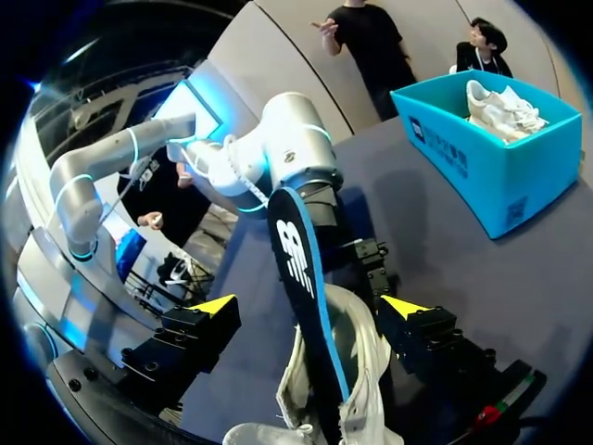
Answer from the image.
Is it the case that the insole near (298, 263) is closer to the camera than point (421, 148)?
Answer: yes
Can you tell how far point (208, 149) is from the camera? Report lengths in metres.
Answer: The estimated depth of point (208, 149) from the camera is 0.411 m.
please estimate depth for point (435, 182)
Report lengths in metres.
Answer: Point (435, 182) lies at roughly 0.306 m from the camera.
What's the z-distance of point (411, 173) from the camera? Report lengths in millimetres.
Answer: Looking through the camera, point (411, 173) is about 356 mm away.
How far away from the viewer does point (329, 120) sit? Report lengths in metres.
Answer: The distance from the camera to point (329, 120) is 1.310 m.
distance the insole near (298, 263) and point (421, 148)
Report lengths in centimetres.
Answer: Measured point to point, the insole near (298, 263) and point (421, 148) are 40.8 cm apart.
